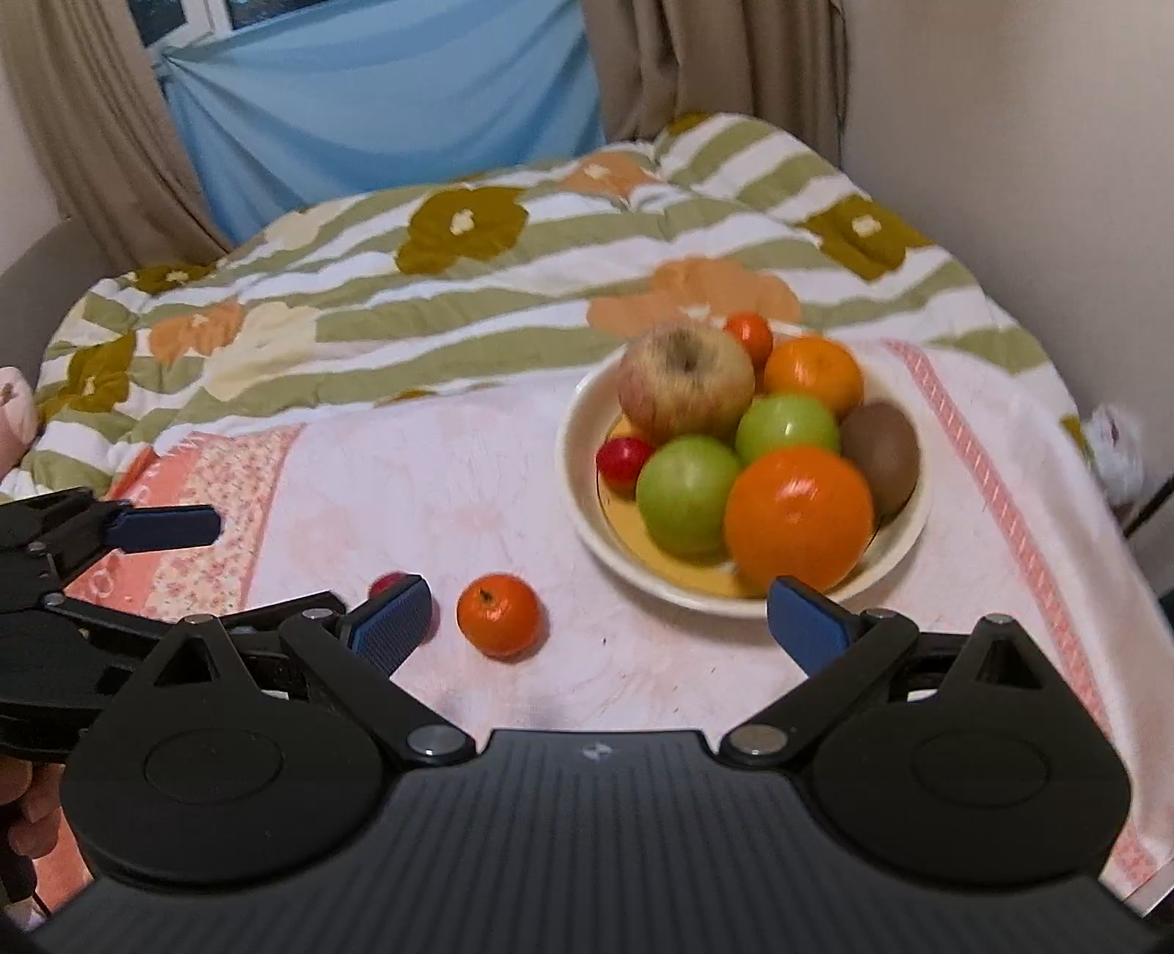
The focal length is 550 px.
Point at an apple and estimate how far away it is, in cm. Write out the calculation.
Position in the image: (687, 382)
Edges: (616, 385), (755, 372)
Apparent span = √((755 − 616)² + (385 − 372)²) = 140 px
Physical span ≈ 7.2 cm
Depth = focal length × physical span ÷ apparent span = 550 × 7.2 ÷ 140 = 28.3 cm
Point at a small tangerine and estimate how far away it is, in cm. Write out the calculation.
Position in the image: (500, 613)
Edges: (469, 584), (535, 649)
Apparent span = √((535 − 469)² + (649 − 584)²) = 93 px
Physical span ≈ 4.2 cm
Depth = focal length × physical span ÷ apparent span = 550 × 4.2 ÷ 93 = 24.8 cm
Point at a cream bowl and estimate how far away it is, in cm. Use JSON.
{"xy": [580, 412], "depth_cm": 30.5}
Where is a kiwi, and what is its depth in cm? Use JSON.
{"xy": [881, 448], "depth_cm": 24.2}
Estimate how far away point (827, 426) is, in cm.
24.3
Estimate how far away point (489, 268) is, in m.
0.816
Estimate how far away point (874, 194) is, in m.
1.136
